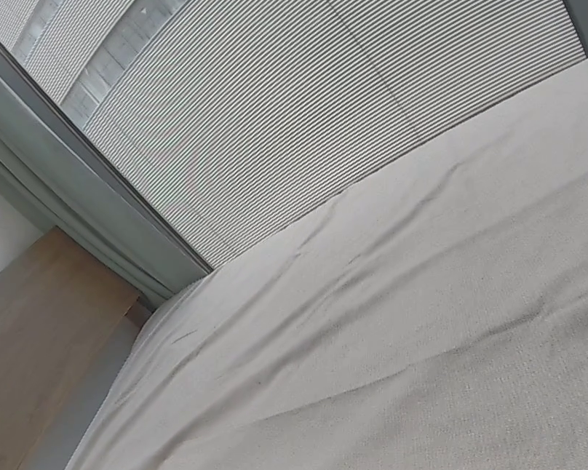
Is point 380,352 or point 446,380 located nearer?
point 446,380

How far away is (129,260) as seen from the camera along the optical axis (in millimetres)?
1248

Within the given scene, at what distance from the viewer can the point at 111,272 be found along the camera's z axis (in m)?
1.301

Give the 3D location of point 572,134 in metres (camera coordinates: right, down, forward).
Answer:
(0.404, -0.171, 0.484)

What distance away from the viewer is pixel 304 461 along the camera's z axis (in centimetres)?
32.0

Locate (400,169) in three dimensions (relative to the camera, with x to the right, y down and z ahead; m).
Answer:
(0.231, -0.151, 0.828)

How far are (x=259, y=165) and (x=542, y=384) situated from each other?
1.011m

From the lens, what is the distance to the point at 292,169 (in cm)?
113.1

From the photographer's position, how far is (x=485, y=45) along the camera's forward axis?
873 mm

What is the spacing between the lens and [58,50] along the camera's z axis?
3.619ft

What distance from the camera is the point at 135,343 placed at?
117.4 cm

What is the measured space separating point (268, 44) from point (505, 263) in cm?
86.9

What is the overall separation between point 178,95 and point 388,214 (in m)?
0.760

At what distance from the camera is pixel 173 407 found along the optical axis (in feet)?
2.024

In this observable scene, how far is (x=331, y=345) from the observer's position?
45.3 cm

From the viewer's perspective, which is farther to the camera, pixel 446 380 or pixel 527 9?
pixel 527 9

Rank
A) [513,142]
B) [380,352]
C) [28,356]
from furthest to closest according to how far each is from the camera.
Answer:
[28,356]
[513,142]
[380,352]

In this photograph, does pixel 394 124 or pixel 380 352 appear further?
pixel 394 124

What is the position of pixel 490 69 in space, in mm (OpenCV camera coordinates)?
(489, -449, 895)

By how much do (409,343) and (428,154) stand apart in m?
0.548

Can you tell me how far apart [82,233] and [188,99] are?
0.553 m

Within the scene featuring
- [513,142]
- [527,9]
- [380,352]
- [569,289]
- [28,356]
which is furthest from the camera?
[28,356]

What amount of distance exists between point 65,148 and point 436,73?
1082mm
